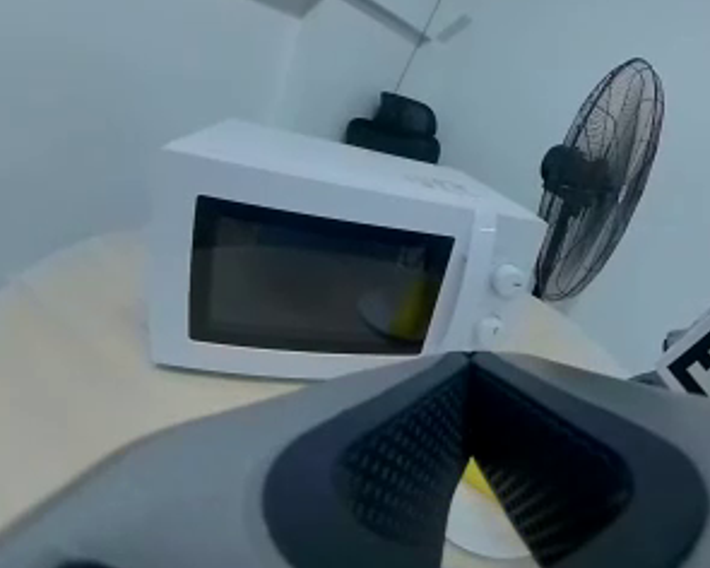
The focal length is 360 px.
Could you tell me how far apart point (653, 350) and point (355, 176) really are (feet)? I get 5.4 feet.
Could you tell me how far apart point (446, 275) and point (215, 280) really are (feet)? I get 0.8 feet.
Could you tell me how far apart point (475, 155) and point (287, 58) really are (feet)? I get 3.1 feet.
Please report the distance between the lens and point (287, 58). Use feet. The camera is 4.0 feet from point (287, 58).
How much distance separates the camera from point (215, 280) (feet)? 1.3 feet from the camera.
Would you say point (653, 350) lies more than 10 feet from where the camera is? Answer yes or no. No
